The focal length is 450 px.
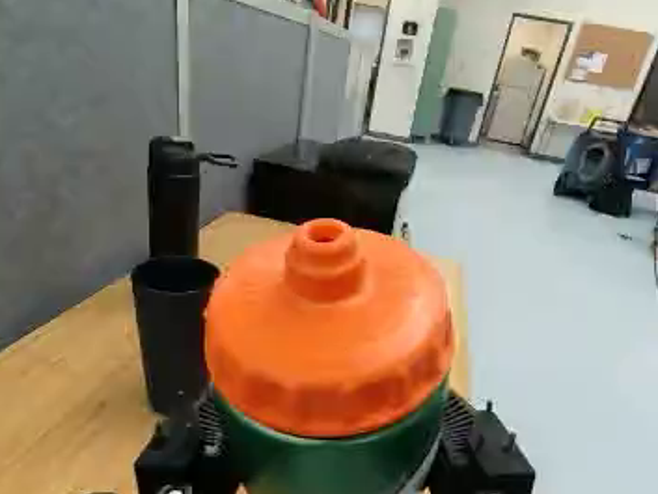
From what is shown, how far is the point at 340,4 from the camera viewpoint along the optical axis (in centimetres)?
639.4

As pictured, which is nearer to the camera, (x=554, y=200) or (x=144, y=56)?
(x=144, y=56)

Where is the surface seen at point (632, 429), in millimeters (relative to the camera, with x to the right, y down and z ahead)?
(1216, 727, 1662)

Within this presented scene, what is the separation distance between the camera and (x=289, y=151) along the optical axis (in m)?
1.46

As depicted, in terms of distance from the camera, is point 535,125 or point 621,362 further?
point 535,125

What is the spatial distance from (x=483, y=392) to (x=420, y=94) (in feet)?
18.83

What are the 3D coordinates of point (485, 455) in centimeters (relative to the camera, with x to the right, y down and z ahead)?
(4.7, 6.2, 12.4)

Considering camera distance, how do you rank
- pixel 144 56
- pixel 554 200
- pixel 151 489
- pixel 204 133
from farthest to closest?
1. pixel 554 200
2. pixel 204 133
3. pixel 144 56
4. pixel 151 489

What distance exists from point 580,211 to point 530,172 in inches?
69.30

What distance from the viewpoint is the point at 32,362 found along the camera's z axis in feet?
1.79

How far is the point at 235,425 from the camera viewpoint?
4.00 inches

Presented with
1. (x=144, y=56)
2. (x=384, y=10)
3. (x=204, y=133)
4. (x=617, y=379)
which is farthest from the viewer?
(x=384, y=10)

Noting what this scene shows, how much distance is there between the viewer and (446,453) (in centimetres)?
13.4

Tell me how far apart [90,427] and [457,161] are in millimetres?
6487

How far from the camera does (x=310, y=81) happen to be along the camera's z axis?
5.671 feet

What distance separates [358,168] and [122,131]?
64.4cm

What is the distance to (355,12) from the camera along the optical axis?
639.1cm

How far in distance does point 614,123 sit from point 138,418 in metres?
6.41

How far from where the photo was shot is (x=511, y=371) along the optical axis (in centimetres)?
192.9

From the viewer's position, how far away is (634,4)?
612.6 cm

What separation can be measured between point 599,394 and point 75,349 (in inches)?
80.66

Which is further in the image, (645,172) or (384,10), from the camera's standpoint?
(384,10)

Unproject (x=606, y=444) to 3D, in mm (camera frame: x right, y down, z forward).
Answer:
(1049, 742, 1564)
